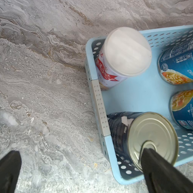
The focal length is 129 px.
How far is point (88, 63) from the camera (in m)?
0.20
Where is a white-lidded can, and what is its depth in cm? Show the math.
Location: (123, 56)
Opposite edges: (109, 33), (130, 77)
Span in the image = √((130 − 109)² + (77 − 33)²) = 49 px
True span ≈ 6.0 cm
Depth = focal length × true span ÷ span in the image = 129 × 6.0 ÷ 49 = 15.8 cm
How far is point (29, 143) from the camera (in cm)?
23.6
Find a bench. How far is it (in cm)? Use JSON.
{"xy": [39, 43], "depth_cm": 27.6}
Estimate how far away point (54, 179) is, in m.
0.23
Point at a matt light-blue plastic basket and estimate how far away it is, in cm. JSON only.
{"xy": [134, 99], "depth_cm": 28.6}
